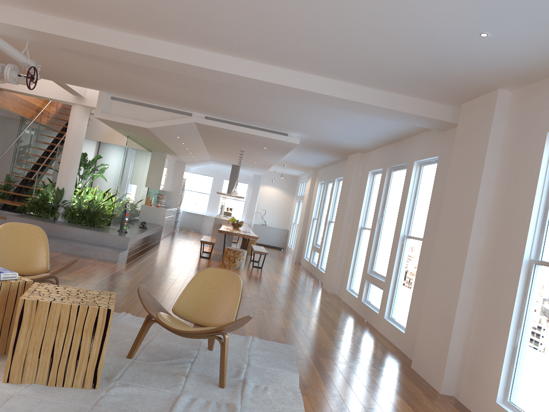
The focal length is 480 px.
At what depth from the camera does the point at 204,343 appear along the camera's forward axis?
14.3 feet

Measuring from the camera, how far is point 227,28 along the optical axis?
4.12 metres

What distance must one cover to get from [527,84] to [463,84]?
1.75ft

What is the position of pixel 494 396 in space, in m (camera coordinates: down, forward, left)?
(1.48, 3.70, -1.71)

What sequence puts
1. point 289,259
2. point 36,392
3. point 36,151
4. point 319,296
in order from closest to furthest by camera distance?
point 36,392, point 319,296, point 36,151, point 289,259

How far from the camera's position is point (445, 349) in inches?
171

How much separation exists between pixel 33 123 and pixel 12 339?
9323 millimetres

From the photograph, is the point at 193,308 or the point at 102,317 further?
the point at 193,308

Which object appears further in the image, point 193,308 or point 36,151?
point 36,151

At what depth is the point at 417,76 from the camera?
4.40 metres

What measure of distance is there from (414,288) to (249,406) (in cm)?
300

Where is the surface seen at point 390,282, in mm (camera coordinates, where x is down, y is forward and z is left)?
(1029, 6360, -1545)

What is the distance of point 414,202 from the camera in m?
6.31

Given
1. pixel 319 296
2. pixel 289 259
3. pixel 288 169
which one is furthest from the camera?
pixel 288 169

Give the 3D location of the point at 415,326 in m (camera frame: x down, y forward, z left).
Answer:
(1.35, 5.32, -1.58)

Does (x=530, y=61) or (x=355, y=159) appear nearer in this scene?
(x=530, y=61)

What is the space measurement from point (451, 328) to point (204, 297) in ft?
7.33

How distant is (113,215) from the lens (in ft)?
31.0

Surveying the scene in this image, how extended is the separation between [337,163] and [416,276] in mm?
5893

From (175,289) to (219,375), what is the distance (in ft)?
9.93

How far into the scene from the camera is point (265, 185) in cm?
1750

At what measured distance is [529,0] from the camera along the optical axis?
274 cm

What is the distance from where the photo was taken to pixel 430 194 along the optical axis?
5.92m
